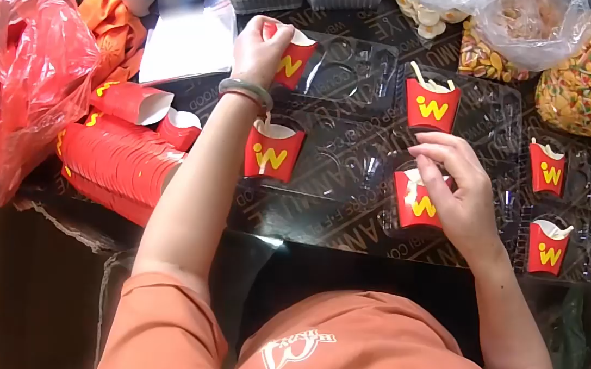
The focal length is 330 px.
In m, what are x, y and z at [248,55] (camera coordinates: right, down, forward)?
(-0.057, -0.151, 0.370)

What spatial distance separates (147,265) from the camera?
0.984ft

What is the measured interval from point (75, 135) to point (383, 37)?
0.51 meters

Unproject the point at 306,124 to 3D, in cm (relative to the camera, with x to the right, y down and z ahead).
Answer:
(1.4, -8.6, 47.2)

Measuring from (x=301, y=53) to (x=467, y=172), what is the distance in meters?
0.26

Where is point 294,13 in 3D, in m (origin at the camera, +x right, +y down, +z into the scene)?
(-0.009, -0.289, 0.509)

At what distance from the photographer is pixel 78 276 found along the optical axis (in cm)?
60.7

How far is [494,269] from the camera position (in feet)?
0.94

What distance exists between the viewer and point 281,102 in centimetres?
48.2

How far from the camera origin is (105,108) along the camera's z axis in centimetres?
46.5

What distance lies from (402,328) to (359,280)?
1.312ft

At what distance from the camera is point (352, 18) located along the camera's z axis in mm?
507

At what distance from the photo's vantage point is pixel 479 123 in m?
0.45

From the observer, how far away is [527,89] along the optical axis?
0.45 meters

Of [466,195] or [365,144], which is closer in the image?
[466,195]

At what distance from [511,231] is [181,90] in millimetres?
556

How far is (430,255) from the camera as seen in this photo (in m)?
0.42

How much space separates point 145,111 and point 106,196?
0.14 metres

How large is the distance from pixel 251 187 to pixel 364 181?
15.6 centimetres
